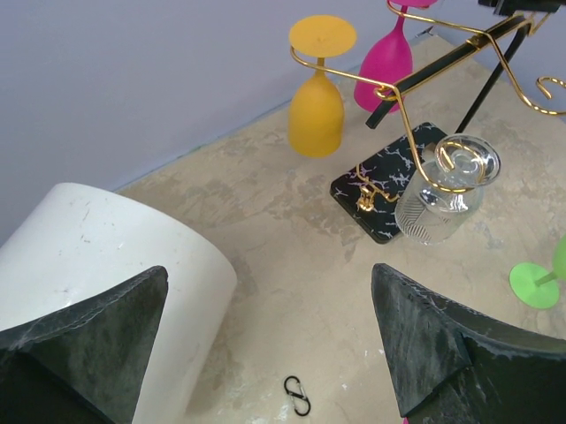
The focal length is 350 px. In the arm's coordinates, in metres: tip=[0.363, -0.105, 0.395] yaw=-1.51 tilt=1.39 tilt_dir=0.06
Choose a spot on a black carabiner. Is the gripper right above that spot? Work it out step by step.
Black carabiner: at (292, 393)
Spot straight below the gripper: (282, 378)
Error right in the image ≈ 0.014 m
Error up in the image ≈ -0.018 m
Image right, in the arm's axes = (cos(yaw), sin(yaw)) = (cos(-1.51), sin(-1.51)) = (0.061, -0.998)
Image up, in the arm's axes = (-sin(yaw), cos(yaw)) = (0.998, 0.061)
Move = error right * image right + error up * image up = 0.014 * (0.061, -0.998) + (-0.018) * (0.998, 0.061) = (-0.017, -0.015) m
Goal = tip + move = (0.363, -0.105) + (-0.017, -0.015) = (0.346, -0.120) m
Distance to move = sqrt((-0.017)^2 + (-0.015)^2) = 0.023 m
Lined up (within 0.02 m)? 0.023 >= 0.02, so no
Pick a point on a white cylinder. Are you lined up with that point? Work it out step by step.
White cylinder: at (87, 238)
Spot straight below the gripper: (282, 378)
Error right in the image ≈ -0.162 m
Error up in the image ≈ 0.082 m
Image right, in the arm's axes = (cos(yaw), sin(yaw)) = (cos(-1.51), sin(-1.51)) = (0.061, -0.998)
Image up, in the arm's axes = (-sin(yaw), cos(yaw)) = (0.998, 0.061)
Move = error right * image right + error up * image up = -0.162 * (0.061, -0.998) + 0.082 * (0.998, 0.061) = (0.072, 0.167) m
Goal = tip + move = (0.363, -0.105) + (0.072, 0.167) = (0.435, 0.062) m
Distance to move = sqrt(0.072^2 + 0.167^2) = 0.182 m
Lined up (within 0.02 m)? 0.182 >= 0.02, so no
